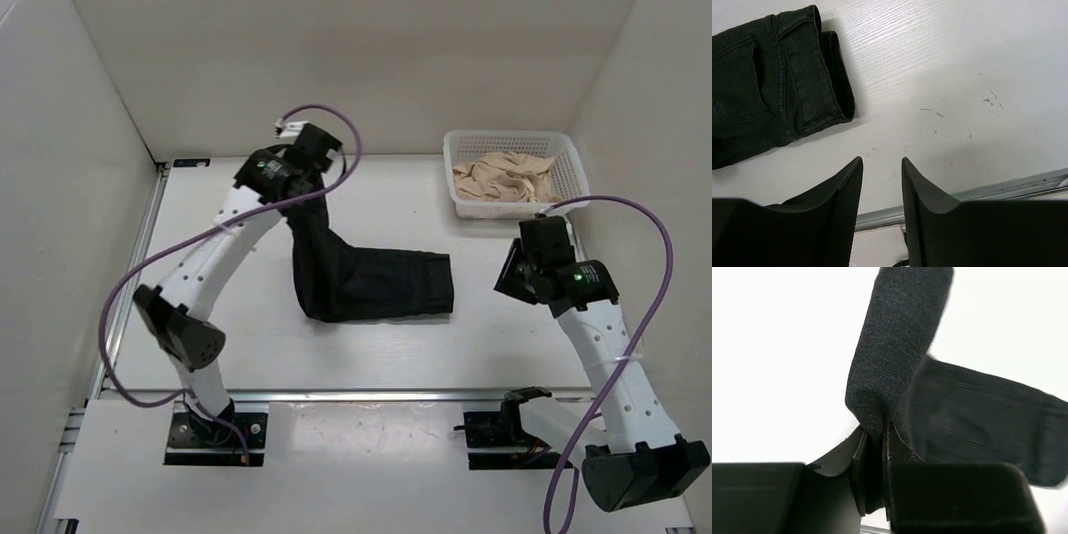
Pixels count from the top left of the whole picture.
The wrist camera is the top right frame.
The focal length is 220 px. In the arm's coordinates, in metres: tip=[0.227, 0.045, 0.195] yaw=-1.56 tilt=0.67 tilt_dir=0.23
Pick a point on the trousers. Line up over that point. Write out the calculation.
Trousers: at (762, 94)
Spot straight below the gripper: (907, 119)
Offset right in the image ≈ -0.194 m
Offset up in the image ≈ 0.037 m
Image right, in the arm's axes = (cos(yaw), sin(yaw)) = (cos(-1.56), sin(-1.56)) = (0.011, -1.000)
Image up, in the arm's axes = (-sin(yaw), cos(yaw)) = (1.000, 0.011)
Move = offset right × image right + offset up × image up = -0.194 × (0.011, -1.000) + 0.037 × (1.000, 0.011) = (0.035, 0.194) m
New position = tip + move = (0.227, 0.045) + (0.035, 0.194) = (0.262, 0.239) m
Distance to move = √(0.035² + 0.194²) = 0.197 m
Lined up before moving (within 0.02 m)? 0.197 ≥ 0.02, so no
